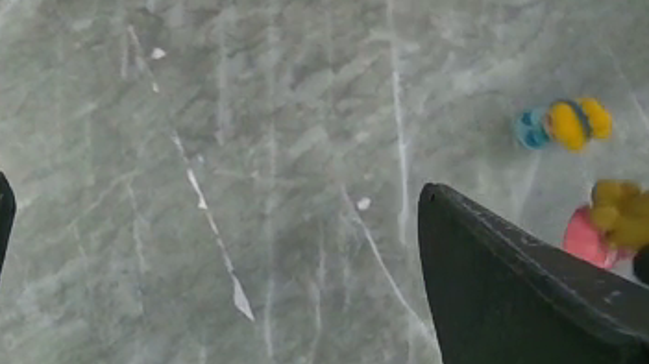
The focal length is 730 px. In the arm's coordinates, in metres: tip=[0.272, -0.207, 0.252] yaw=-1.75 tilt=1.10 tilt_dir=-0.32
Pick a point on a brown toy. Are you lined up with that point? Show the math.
Brown toy: at (635, 217)
Where the gripper would land, going straight down: (110, 231)
Offset right in the picture ~ 0.182 m
Offset up in the picture ~ 0.003 m
Picture right, in the arm's axes = (cos(yaw), sin(yaw)) = (cos(-1.75), sin(-1.75)) = (-0.178, -0.984)
Picture up, in the arm's axes = (-sin(yaw), cos(yaw)) = (0.984, -0.178)
Move = offset right * picture right + offset up * picture up = 0.182 * (-0.178, -0.984) + 0.003 * (0.984, -0.178) = (-0.029, -0.180) m
Target = tip + move = (0.272, -0.207) + (-0.029, -0.180) = (0.243, -0.387) m
Distance to move = sqrt((-0.029)**2 + (-0.180)**2) = 0.182 m
Lined up (within 0.02 m)? 0.182 >= 0.02, so no
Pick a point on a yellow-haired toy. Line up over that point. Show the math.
Yellow-haired toy: at (568, 122)
Where the gripper would land, going straight down: (110, 231)
Offset right in the picture ~ 0.243 m
Offset up in the picture ~ 0.061 m
Picture right, in the arm's axes = (cos(yaw), sin(yaw)) = (cos(-1.75), sin(-1.75)) = (-0.178, -0.984)
Picture up, in the arm's axes = (-sin(yaw), cos(yaw)) = (0.984, -0.178)
Move = offset right * picture right + offset up * picture up = 0.243 * (-0.178, -0.984) + 0.061 * (0.984, -0.178) = (0.017, -0.250) m
Target = tip + move = (0.272, -0.207) + (0.017, -0.250) = (0.289, -0.457) m
Distance to move = sqrt(0.017**2 + (-0.250)**2) = 0.251 m
Lined up already (within 0.02 m)? 0.251 >= 0.02, so no
